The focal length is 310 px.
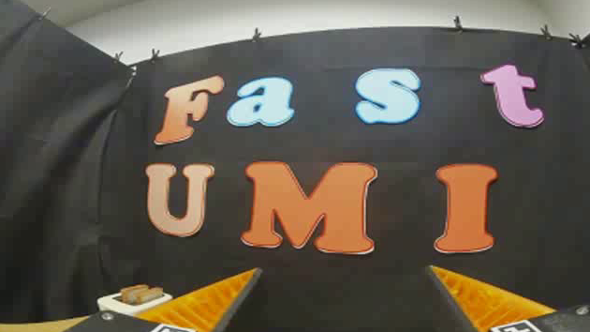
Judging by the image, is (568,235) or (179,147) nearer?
(568,235)

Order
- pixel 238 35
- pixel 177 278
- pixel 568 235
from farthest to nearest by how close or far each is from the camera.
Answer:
pixel 238 35 → pixel 177 278 → pixel 568 235

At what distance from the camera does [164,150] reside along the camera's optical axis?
0.819 m

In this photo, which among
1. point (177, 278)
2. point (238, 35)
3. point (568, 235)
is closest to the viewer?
point (568, 235)

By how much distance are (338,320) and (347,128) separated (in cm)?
42.1

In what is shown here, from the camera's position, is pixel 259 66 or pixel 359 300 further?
pixel 259 66

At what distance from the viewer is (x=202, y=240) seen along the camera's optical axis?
720 millimetres

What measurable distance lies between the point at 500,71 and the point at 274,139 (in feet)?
1.926

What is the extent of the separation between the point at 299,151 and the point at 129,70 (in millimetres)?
780

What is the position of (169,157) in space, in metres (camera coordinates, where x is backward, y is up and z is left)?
(-0.807, 0.029, 0.355)

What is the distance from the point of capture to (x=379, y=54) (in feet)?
2.292

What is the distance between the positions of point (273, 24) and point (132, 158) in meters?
0.860

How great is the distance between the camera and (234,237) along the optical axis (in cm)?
69.5

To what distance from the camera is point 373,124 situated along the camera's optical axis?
2.167 ft

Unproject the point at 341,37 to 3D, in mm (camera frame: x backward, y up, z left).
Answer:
(-740, 335, -111)

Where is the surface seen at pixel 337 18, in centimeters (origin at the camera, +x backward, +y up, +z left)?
(-126.7, 67.8, -17.3)

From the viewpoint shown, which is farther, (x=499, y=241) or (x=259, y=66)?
(x=259, y=66)

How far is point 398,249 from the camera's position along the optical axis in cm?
58.3

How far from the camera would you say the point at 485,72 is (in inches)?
24.14

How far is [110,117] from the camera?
2.922 feet

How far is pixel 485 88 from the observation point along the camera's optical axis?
60.5cm

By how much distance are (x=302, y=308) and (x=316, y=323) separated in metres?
0.044

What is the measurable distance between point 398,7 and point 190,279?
139.3 cm
